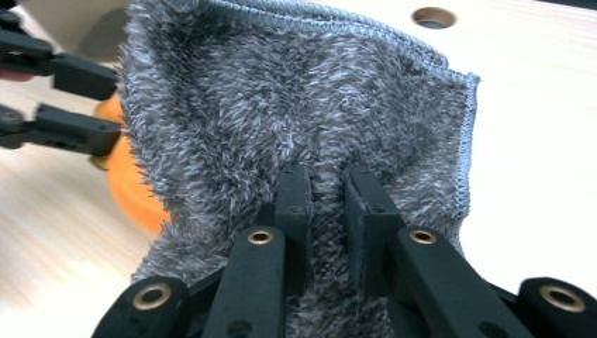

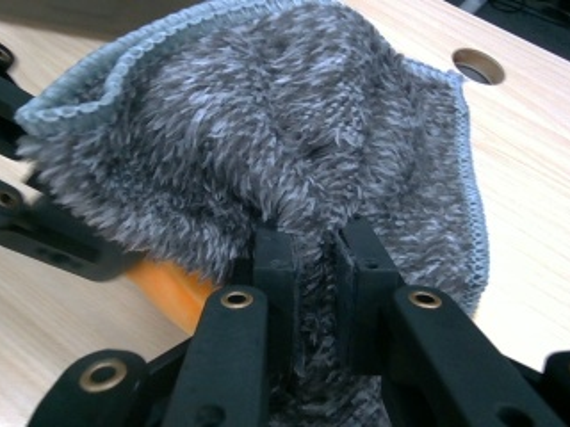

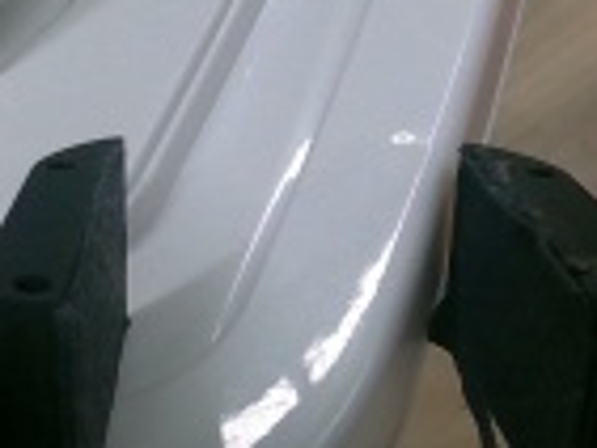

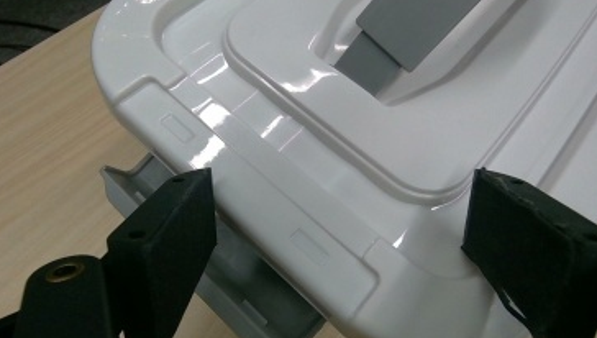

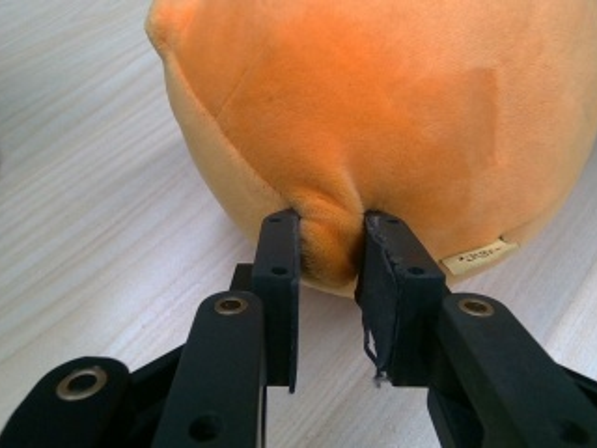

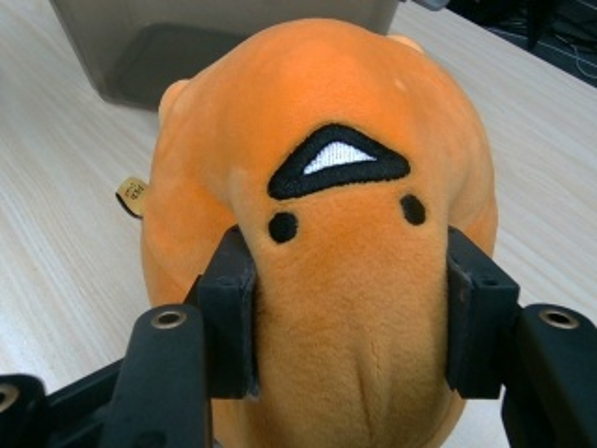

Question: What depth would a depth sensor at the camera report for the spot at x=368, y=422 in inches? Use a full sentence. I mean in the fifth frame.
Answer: The camera is separated from the spot at x=368, y=422 by 5.5 inches.

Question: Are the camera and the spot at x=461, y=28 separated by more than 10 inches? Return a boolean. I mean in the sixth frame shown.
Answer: true

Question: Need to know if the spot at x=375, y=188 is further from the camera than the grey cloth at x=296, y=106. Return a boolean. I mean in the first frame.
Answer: false

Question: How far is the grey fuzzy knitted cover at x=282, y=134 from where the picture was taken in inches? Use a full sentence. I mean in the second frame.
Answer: By my estimate, the grey fuzzy knitted cover at x=282, y=134 is 4.2 inches from the camera.

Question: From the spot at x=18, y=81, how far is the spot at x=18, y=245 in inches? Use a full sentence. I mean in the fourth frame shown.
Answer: The direct distance between the spot at x=18, y=81 and the spot at x=18, y=245 works out to 5.2 inches.

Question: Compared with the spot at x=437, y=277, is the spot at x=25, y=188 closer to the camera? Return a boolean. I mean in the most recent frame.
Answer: false

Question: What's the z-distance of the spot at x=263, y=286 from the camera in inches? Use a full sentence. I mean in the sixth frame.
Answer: From where the picture was taken, the spot at x=263, y=286 is about 2.9 inches away.

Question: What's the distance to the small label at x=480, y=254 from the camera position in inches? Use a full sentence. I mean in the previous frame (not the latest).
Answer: By my estimate, the small label at x=480, y=254 is 4.3 inches from the camera.

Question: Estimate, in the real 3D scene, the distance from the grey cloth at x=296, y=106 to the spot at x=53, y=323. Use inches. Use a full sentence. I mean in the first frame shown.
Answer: The actual distance between the grey cloth at x=296, y=106 and the spot at x=53, y=323 is close to 8.0 inches.

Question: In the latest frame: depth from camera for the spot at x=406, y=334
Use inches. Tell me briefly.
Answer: The depth of the spot at x=406, y=334 is 2.8 inches.

